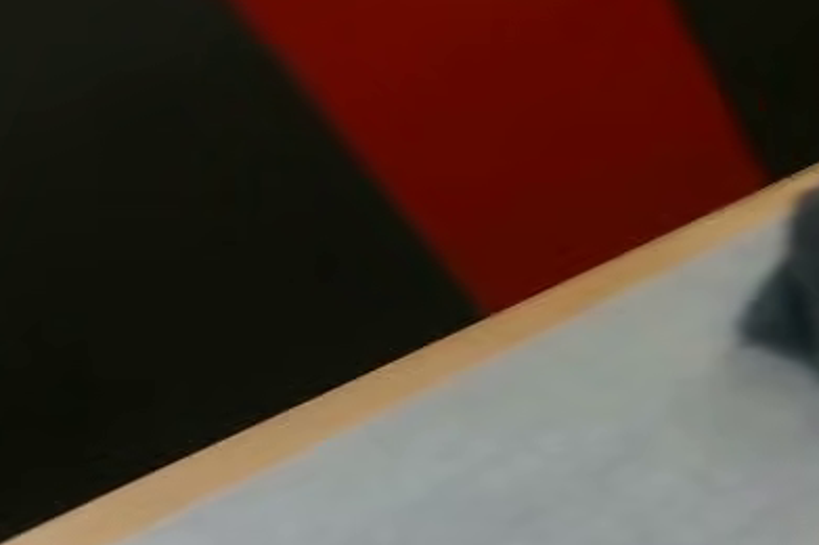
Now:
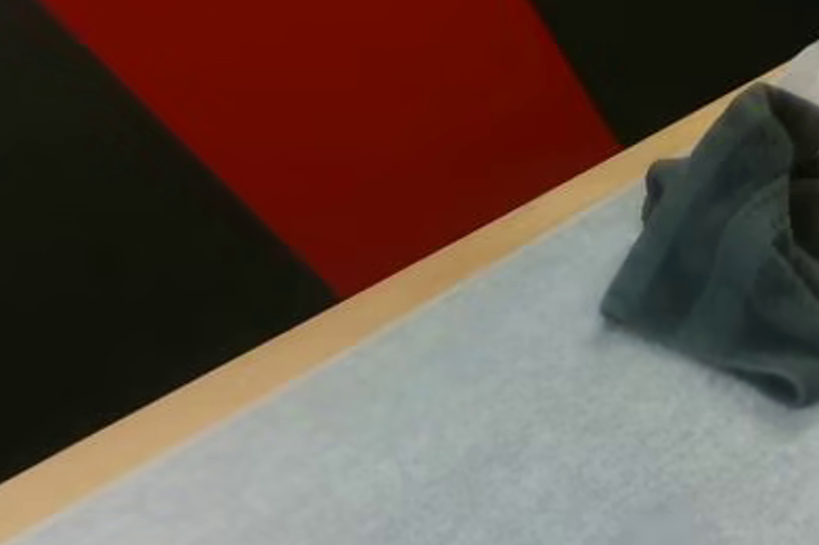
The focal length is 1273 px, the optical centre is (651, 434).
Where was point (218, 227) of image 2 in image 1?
[398, 246]
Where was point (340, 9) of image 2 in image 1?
[519, 51]
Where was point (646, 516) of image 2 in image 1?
[766, 514]
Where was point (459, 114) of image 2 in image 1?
[622, 151]
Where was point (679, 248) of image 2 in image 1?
[813, 270]
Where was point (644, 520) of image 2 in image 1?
[764, 517]
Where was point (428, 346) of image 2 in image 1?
[577, 355]
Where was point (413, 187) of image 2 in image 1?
[576, 218]
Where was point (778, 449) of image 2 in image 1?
out of view
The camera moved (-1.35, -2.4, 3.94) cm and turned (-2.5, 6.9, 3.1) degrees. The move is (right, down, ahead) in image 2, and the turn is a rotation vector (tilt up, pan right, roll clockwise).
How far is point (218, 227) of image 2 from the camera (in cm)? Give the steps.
Match in image 1: (398, 246)
Lens distortion: small
Without the rotation = (398, 246) rotated by (2.5, -6.9, -3.1) degrees = (220, 200)
Parallax in y = 200 - 227 = -27 px
Pixels from centre = 200 - 434 = -234 px
Depth = (focal length * move down - pixels from centre * move ahead) / parallax = (1273 * (-2.4) - (-234) * 3.94) / (-27) = (-3055.2 - (-921.96)) / (-27) = -2133.24 / (-27) = 79.0 cm
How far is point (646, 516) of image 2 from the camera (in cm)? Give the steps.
Match in image 1: (766, 514)
Lens distortion: small
Without the rotation = (766, 514) rotated by (2.5, -6.9, -3.1) degrees = (615, 456)
Parallax in y = 456 - 516 = -60 px
Pixels from centre = 456 - 434 = 22 px
Depth = (focal length * move down - pixels from centre * move ahead) / parallax = (1273 * (-2.4) - 22 * 3.94) / (-60) = (-3055.2 - 86.68) / (-60) = -3141.88 / (-60) = 52.4 cm
